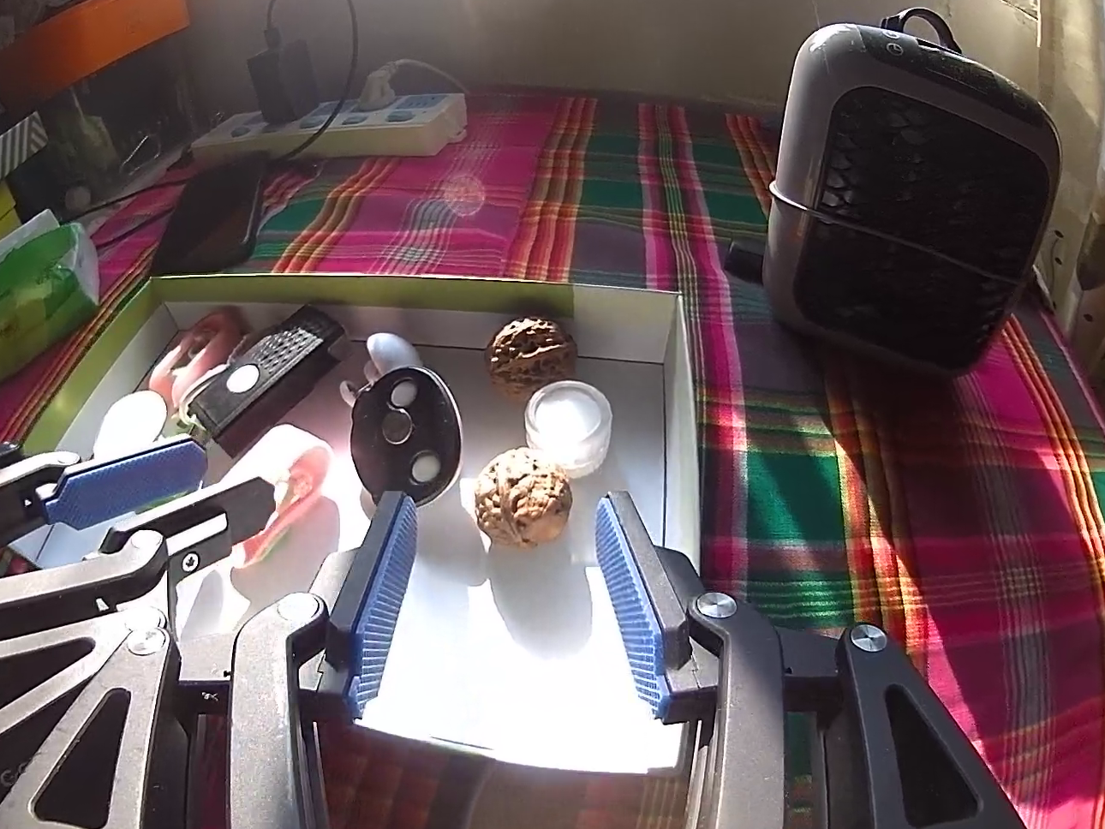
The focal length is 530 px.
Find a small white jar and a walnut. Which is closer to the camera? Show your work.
Small white jar: pixel (567, 420), depth ≈ 16.1 cm
Walnut: pixel (524, 497), depth ≈ 13.8 cm
Comparison: 13.8 < 16.1
Closer to the camera: walnut
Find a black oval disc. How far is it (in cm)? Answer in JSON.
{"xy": [407, 438], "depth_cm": 15.4}
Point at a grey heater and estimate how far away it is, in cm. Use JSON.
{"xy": [908, 202], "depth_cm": 13.7}
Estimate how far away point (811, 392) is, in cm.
18.2
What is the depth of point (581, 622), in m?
0.134
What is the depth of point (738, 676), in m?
0.061
